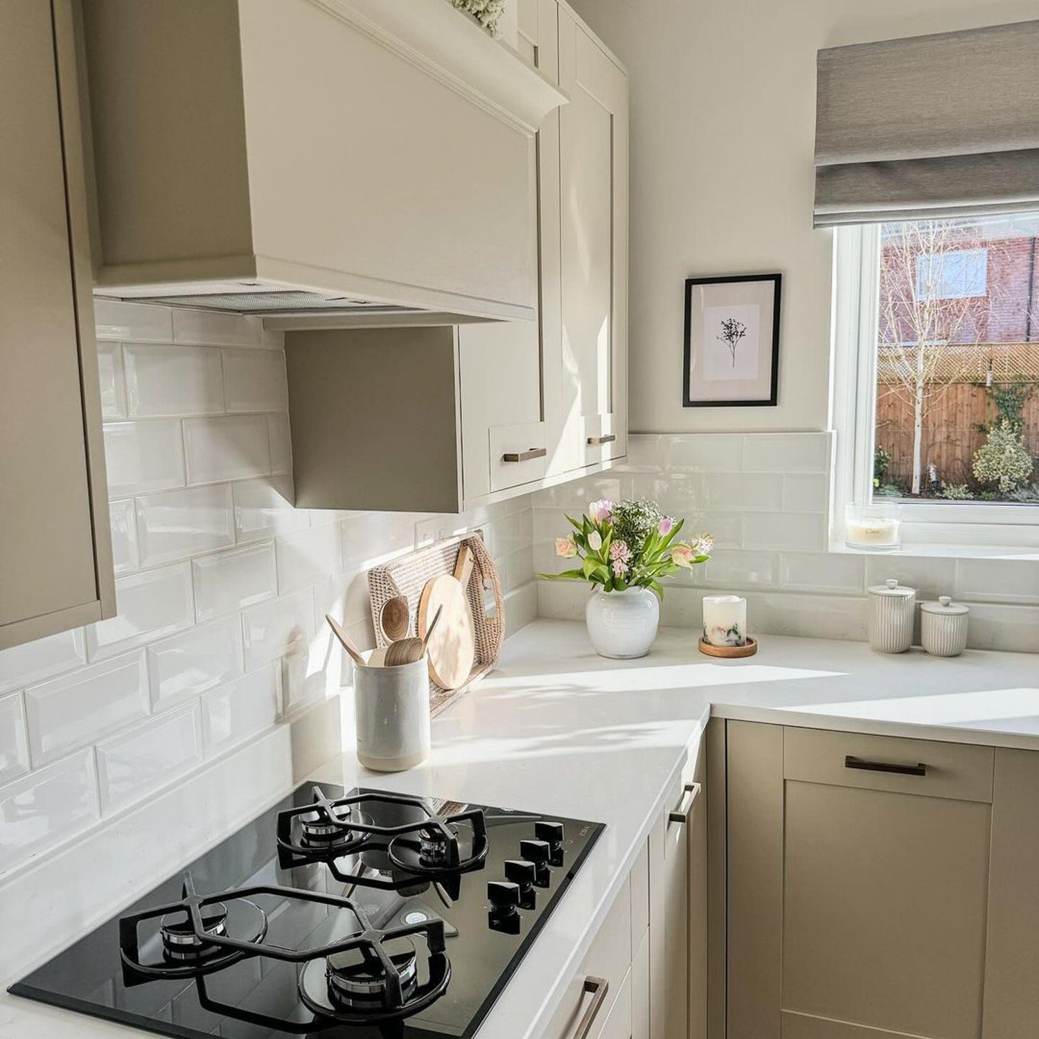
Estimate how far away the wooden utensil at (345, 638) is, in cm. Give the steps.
Edges: (325, 615), (364, 666)
Real span: about 11.3 cm
Span in the image = sqrt((364 - 325)^2 + (666 - 615)^2) = 64 px
Focal length: about 980 px
Distance = focal length * real span / span in the image = 980 * 11.3 / 64 = 173.0 cm
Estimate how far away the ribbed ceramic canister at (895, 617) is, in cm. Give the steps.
Edges: (892, 579), (892, 654)
Real span: about 18.5 cm
Span in the image = 654 - 579 = 75 px
Distance = focal length * real span / span in the image = 980 * 18.5 / 75 = 241.7 cm
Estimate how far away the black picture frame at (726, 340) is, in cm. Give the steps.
Edges: (731, 275), (731, 407)
Real span: about 34.4 cm
Span in the image = 407 - 275 = 132 px
Distance = focal length * real span / span in the image = 980 * 34.4 / 132 = 255.4 cm
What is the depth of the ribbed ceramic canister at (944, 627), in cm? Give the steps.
Edges: (944, 595), (944, 658)
Real span: about 14.9 cm
Span in the image = 658 - 595 = 63 px
Distance = focal length * real span / span in the image = 980 * 14.9 / 63 = 231.8 cm
